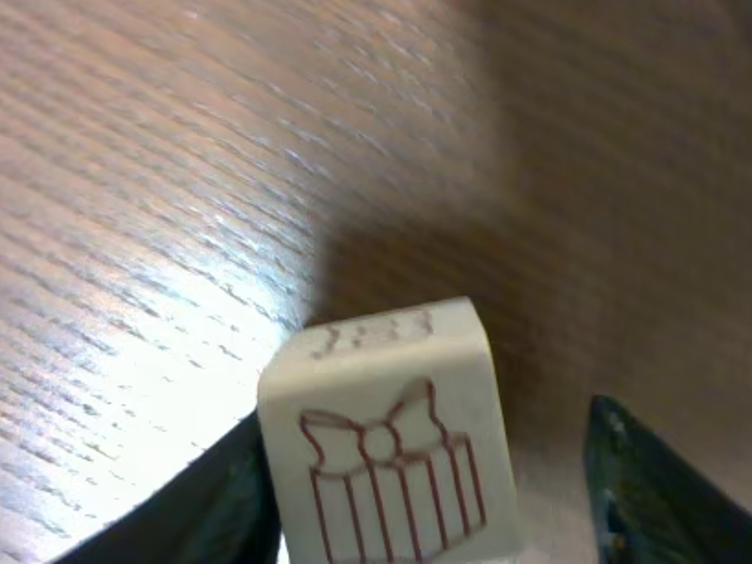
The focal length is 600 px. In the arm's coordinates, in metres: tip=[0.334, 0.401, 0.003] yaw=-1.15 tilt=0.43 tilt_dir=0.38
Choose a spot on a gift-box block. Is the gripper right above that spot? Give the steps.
Gift-box block: pixel (381, 410)
Spot straight below the gripper: (425, 449)
Offset right in the picture ~ -0.007 m
Offset up in the picture ~ 0.012 m
Picture right, in the arm's axes = (cos(yaw), sin(yaw)) = (cos(-1.15), sin(-1.15)) = (0.408, -0.913)
Picture up, in the arm's axes = (-sin(yaw), cos(yaw)) = (0.913, 0.408)
Move = offset right * picture right + offset up * picture up = -0.007 * (0.408, -0.913) + 0.012 * (0.913, 0.408) = (0.008, 0.011) m
Target = tip + move = (0.334, 0.401) + (0.008, 0.011) = (0.342, 0.412) m
Distance to move = sqrt(0.008**2 + 0.011**2) = 0.014 m
Lined up (within 0.02 m)? 0.014 < 0.02, so yes
